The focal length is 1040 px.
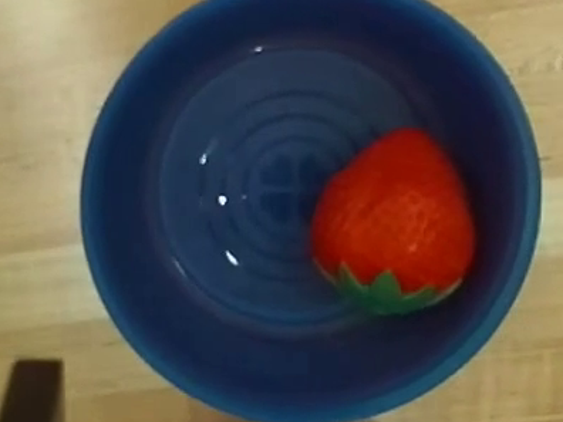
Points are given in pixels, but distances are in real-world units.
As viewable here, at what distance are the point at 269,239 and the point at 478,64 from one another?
85 mm

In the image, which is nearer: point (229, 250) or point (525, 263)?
point (525, 263)

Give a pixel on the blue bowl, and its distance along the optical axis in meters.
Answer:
[240, 237], 0.318 meters

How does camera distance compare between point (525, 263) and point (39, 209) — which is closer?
point (525, 263)

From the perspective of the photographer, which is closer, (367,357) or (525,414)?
(367,357)

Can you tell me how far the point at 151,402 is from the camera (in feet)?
1.13

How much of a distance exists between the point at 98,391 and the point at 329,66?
13.1cm

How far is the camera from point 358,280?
28.5 cm

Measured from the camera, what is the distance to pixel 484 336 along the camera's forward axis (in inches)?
10.66

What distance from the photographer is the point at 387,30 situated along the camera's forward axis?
0.924 feet

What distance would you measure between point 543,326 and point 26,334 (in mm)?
169

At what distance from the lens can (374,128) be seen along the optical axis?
30.9 centimetres

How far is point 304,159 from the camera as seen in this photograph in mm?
313

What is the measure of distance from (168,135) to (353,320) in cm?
7.7

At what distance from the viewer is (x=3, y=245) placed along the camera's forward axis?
13.14 inches

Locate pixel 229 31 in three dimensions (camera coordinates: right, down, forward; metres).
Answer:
(-0.015, -0.048, 0.286)

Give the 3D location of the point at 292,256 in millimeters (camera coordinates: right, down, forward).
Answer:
(3, 14, 318)

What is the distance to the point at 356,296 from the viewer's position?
292 millimetres
